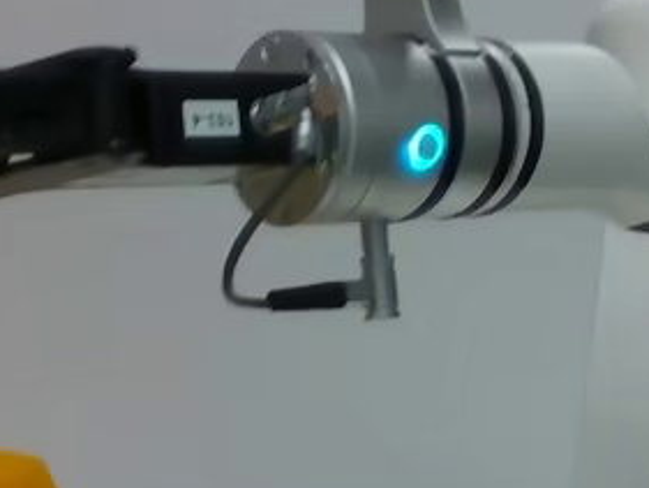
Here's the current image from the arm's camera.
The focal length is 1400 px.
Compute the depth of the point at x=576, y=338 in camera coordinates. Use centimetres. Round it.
80 cm.
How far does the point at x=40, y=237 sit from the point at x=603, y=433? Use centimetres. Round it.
171 cm.
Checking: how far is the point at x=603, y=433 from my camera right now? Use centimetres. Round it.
237 cm.
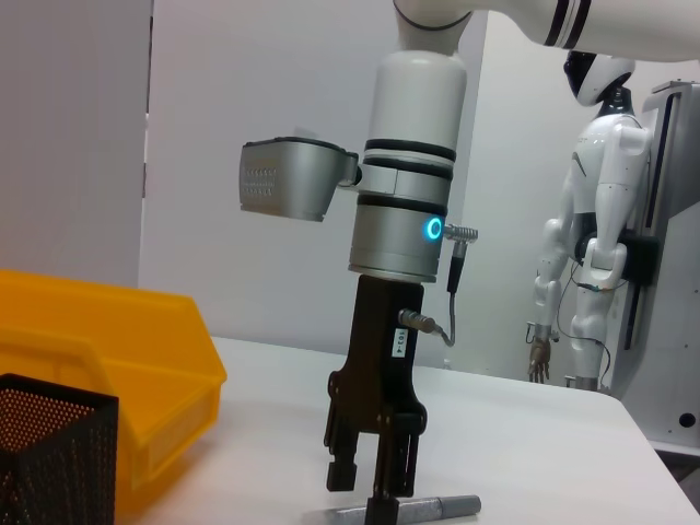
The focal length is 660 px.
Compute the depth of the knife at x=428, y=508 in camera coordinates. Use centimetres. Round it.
46 cm.
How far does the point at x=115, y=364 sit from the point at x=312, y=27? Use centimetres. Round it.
46 cm.
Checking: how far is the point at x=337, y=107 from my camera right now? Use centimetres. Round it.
80 cm.
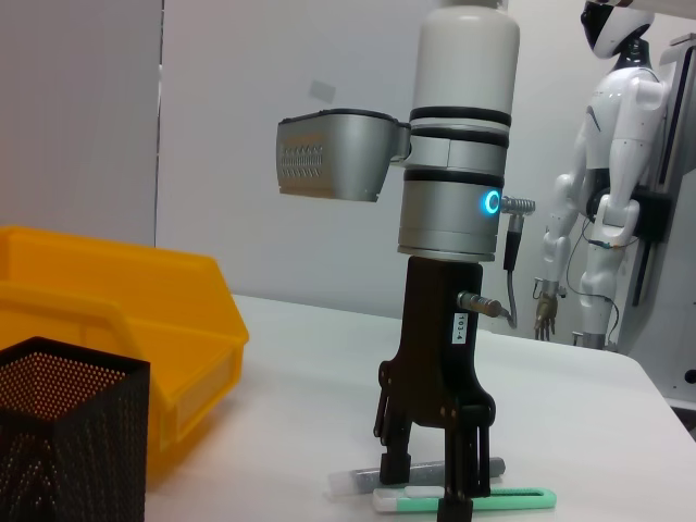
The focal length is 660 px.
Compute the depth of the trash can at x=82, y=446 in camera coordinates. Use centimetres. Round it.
29 cm.
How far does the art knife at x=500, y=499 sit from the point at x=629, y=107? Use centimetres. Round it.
155 cm.
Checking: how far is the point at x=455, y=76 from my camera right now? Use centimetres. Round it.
33 cm.
